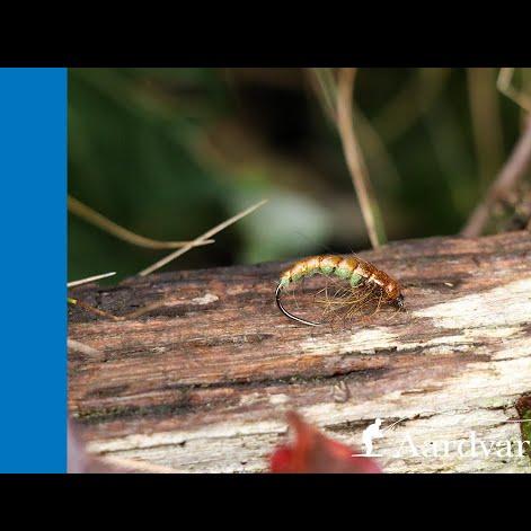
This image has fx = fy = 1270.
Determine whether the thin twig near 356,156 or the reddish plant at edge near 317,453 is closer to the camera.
Between the thin twig near 356,156 and the reddish plant at edge near 317,453, the one that comes first in depth is the reddish plant at edge.
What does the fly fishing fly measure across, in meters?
The width of the fly fishing fly is 0.007 m.
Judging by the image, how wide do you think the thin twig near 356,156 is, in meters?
Measured across, the thin twig near 356,156 comes to 0.002 m.
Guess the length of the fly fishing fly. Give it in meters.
The true length of the fly fishing fly, not its pixel size, is 0.015 m.
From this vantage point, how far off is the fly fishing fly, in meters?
The camera sees the fly fishing fly at a depth of 0.157 m.
